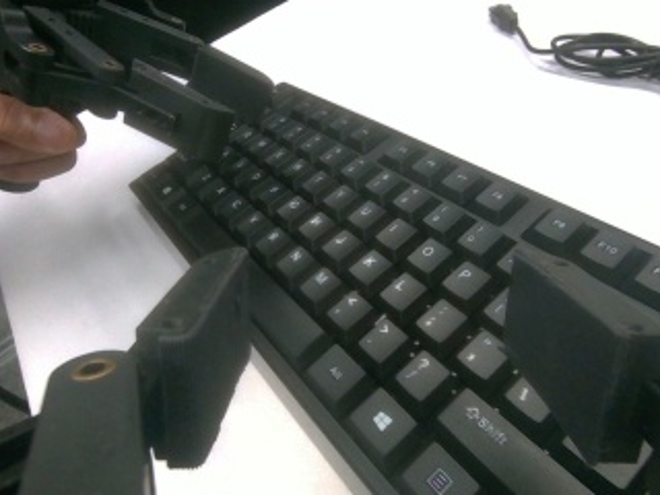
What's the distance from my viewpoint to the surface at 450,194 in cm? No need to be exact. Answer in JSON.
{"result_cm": 20}
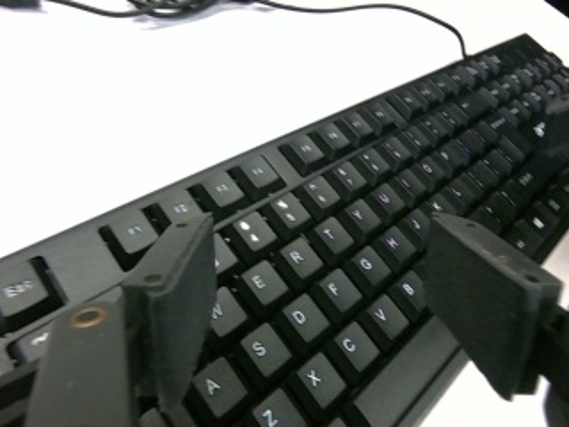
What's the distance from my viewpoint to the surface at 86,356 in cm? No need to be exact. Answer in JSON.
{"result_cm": 6}
